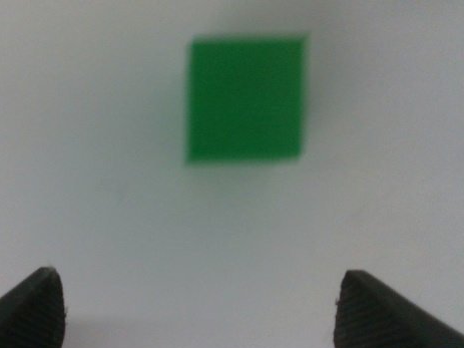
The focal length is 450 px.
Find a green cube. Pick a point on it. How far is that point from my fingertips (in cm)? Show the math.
Where the fingertips would meet: pixel (196, 305), depth ~ 11.9 cm
Green cube: pixel (246, 70), depth ~ 19.3 cm
Ahead = object depth - fingertip depth = 19.3 - 11.9 = 7.4 cm
Right of the fingertips ~ 2.6 cm
Down from the fingertips ~ -8.0 cm
Distance = sqrt(ahead**2 + right**2 + down**2) = sqrt(7.4**2 + 2.6**2 + (-8.0)**2) = 11.2 cm
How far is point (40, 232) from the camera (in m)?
0.24
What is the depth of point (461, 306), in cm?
23.9
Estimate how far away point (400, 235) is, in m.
0.24
